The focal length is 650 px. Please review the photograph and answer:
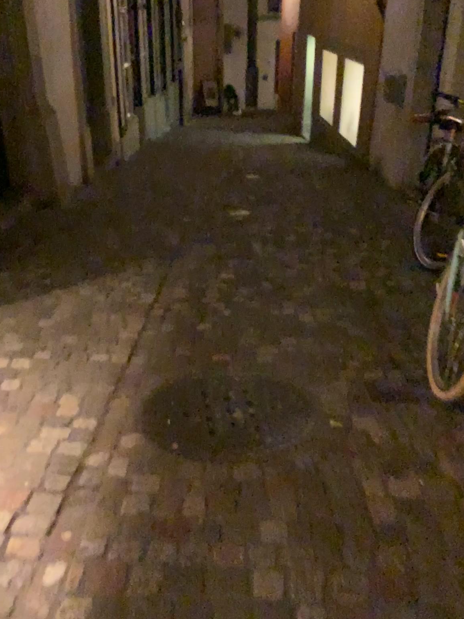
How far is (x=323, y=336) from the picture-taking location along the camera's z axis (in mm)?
3201

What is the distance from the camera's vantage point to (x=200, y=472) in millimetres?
2147

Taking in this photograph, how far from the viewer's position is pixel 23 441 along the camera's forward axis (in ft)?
7.51

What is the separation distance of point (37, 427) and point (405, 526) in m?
1.34

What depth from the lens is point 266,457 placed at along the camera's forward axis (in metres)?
2.23

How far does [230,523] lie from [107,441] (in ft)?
2.06

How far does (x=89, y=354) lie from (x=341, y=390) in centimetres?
117

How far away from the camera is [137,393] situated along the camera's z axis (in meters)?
2.67

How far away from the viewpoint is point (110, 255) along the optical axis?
4.47m

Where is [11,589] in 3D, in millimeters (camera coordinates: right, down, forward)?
(-574, 728, 1661)

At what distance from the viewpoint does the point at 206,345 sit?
3.12 m

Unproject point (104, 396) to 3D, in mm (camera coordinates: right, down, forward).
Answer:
(-524, 358, 2635)

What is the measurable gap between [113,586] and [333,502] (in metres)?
0.70

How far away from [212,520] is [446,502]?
0.71 metres

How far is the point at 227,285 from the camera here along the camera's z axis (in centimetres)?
391

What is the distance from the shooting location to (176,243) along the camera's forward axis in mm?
4733

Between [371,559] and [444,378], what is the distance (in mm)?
1155

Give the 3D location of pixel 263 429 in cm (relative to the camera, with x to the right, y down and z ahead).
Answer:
(12, 45, 241)
